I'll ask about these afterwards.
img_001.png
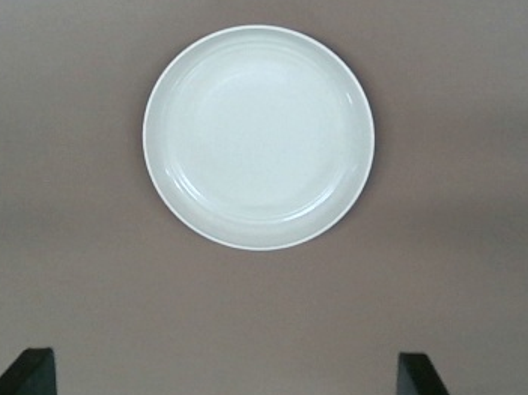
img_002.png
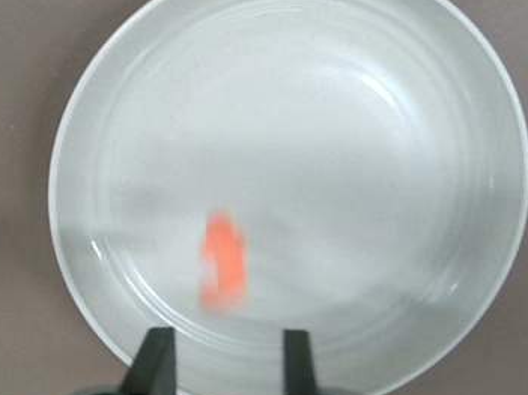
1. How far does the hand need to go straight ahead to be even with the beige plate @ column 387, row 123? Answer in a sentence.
Along the gripper's pointing direction, the beige plate @ column 387, row 123 lies ahead of the fingertips by 3.9 in.
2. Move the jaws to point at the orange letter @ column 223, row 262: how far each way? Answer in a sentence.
Lining up the fingers on the orange letter @ column 223, row 262 means moving them 0.4 in to the left and 0.0 in up.
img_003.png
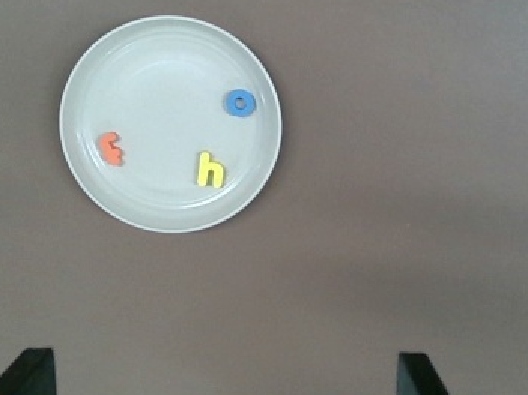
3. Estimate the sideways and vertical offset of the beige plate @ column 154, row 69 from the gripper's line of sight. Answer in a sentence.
Pointing the fingers straight at the beige plate @ column 154, row 69 calls for a shift of 3.6 in to the left and 3.7 in up.
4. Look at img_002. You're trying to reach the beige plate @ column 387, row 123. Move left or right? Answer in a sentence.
Compared with the jaws, the beige plate @ column 387, row 123 is off to the right.
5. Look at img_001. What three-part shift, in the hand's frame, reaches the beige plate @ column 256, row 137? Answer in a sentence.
The displacement from the fingertips to the beige plate @ column 256, row 137 in the end-effector frame is 0.1 in to the right, 1.3 in up and 14.2 in forward.
